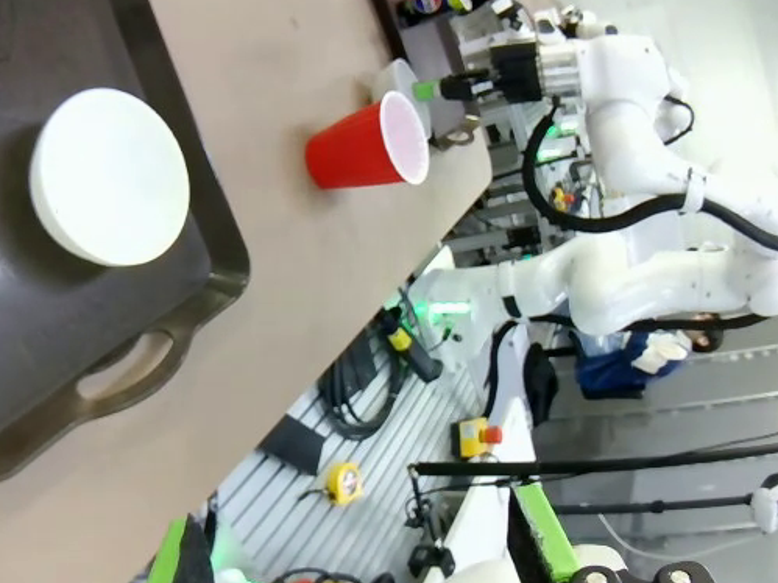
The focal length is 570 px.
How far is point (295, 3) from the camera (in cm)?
61.5
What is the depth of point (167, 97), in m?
0.416
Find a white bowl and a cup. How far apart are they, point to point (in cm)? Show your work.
White bowl: at (106, 172), depth: about 32.0 cm
Cup: at (378, 147), depth: about 53.5 cm
Offset in the image plane: about 19.5 cm
Depth offset = 53.5 - 32.0 = 21.5 cm
Distance = sqrt(offset in the image plane^2 + depth offset^2) = sqrt(19.5^2 + 21.5^2) = 29.0 cm
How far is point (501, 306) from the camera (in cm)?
109.6
